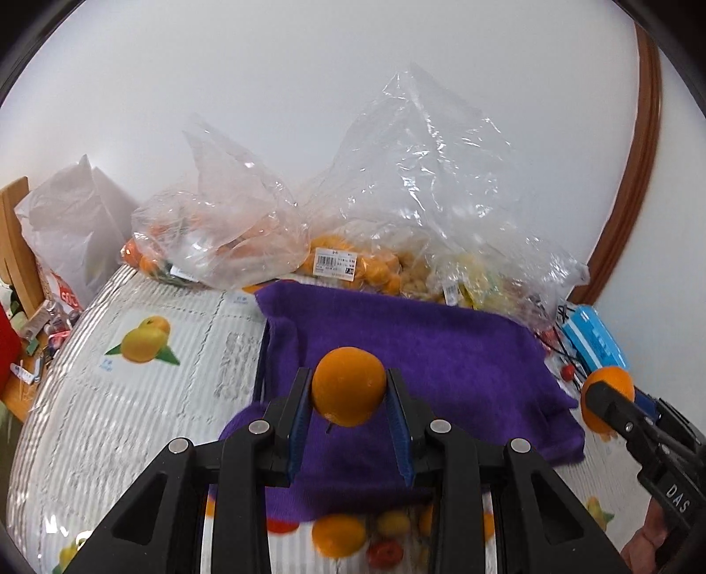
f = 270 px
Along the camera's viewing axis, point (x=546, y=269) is 211 mm out.
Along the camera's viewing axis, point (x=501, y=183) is 272 mm out.
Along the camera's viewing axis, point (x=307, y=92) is 302 mm out.
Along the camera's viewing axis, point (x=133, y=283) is 268 mm out.
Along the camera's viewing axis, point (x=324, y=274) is 353 mm out.
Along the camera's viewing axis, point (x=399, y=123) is 189 mm out.
